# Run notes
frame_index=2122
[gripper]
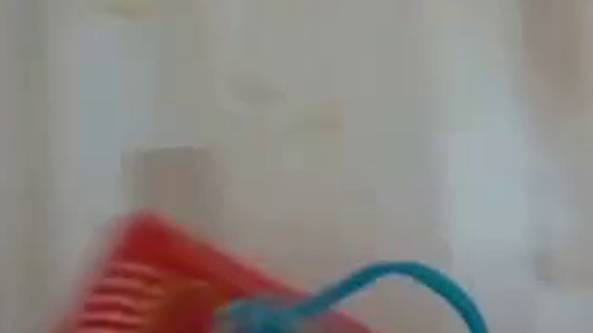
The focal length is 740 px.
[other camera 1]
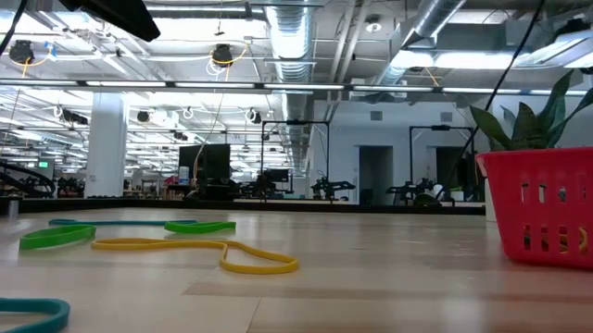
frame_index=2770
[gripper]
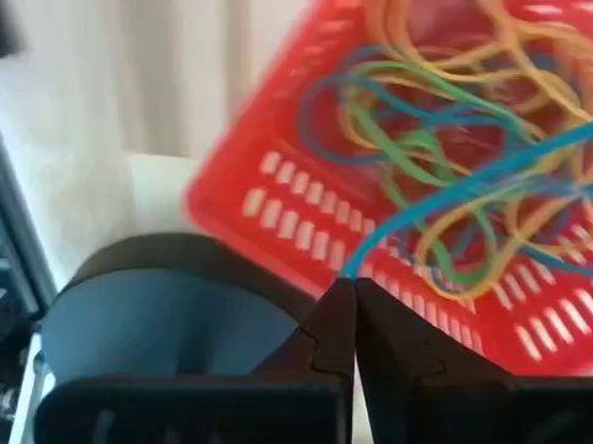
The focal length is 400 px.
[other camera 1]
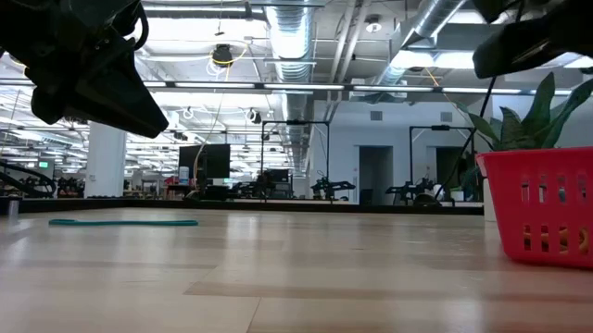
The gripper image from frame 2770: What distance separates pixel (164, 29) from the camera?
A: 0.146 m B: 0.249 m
A
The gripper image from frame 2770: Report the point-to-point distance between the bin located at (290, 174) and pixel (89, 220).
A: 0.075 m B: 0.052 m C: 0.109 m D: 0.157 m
C
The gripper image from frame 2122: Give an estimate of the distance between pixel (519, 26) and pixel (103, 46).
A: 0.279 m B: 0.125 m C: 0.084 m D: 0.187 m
D
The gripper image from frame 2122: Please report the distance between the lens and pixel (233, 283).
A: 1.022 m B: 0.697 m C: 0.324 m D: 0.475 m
C
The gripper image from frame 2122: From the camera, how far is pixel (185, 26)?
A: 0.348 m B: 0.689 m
A
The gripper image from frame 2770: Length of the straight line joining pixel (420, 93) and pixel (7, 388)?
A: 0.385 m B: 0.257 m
A
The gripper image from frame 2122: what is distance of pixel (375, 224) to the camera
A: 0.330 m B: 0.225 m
A
